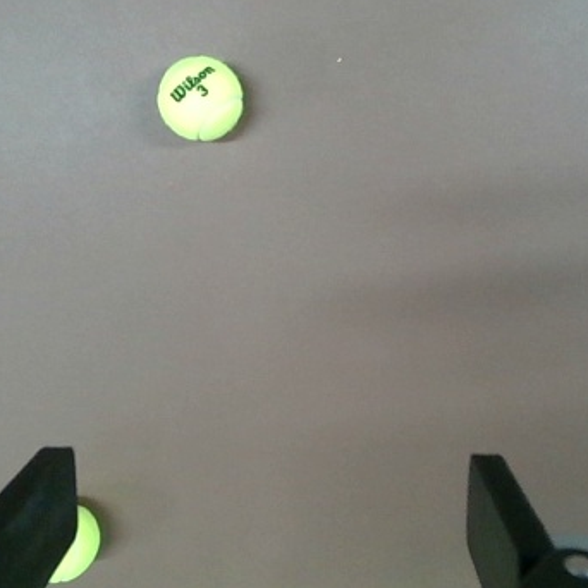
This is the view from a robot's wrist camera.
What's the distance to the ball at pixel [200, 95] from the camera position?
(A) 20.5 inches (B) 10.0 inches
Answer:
(A)
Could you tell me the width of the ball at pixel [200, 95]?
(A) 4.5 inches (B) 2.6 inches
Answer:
(B)
